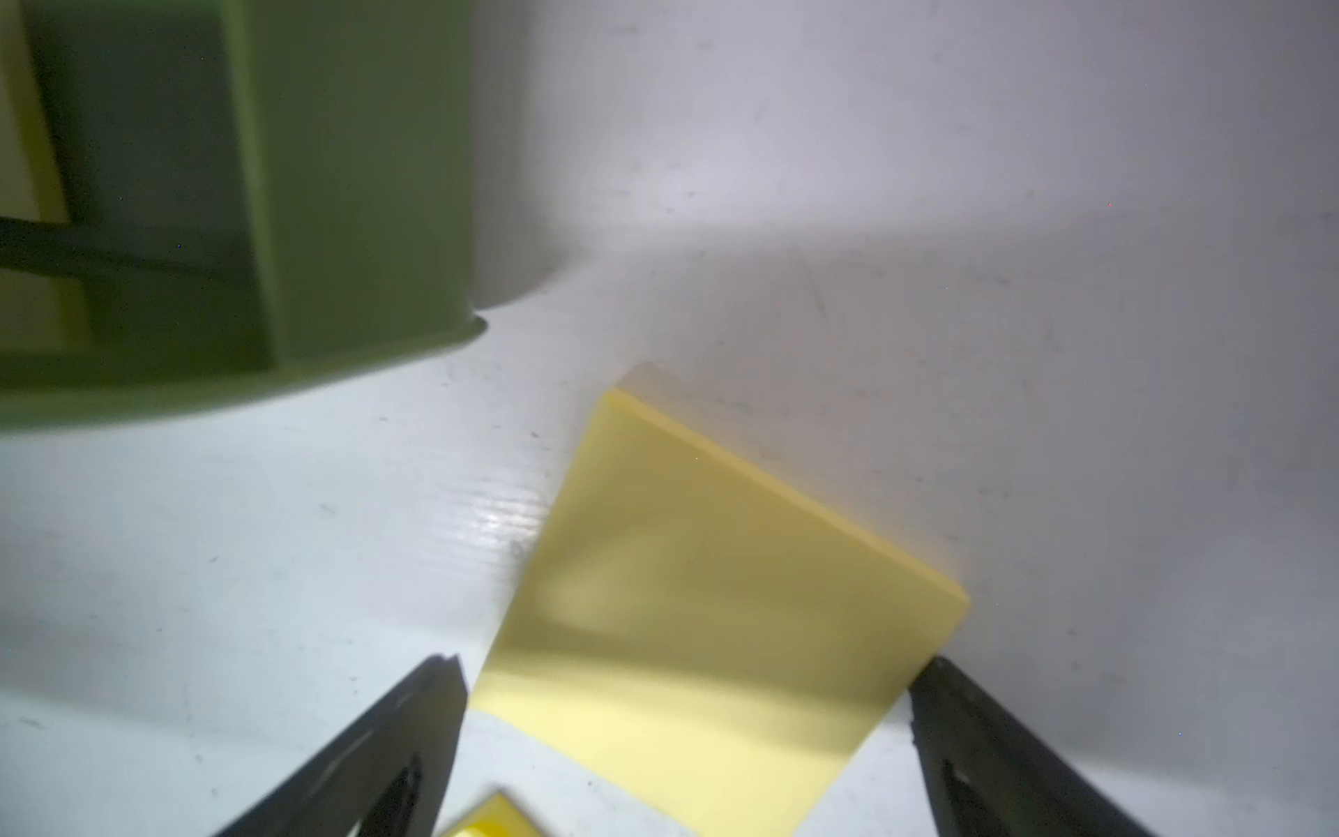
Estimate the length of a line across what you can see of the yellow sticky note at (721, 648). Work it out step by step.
Physical size ≈ 7.6 cm
Edge pixels: (538, 543), (868, 732)
Size in pixels = √((868 - 538)² + (732 - 543)²) = 380 px
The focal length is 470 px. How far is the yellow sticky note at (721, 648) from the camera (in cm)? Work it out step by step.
Depth = focal length × physical size / size in pixels = 470 × 7.6 / 380 = 9.4 cm
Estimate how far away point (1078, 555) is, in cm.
8.3
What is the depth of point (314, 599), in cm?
11.5
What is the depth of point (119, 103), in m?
0.093
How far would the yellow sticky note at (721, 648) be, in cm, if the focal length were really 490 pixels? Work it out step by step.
Depth = focal length × physical size / size in pixels = 490 × 7.6 / 380 = 9.8 cm
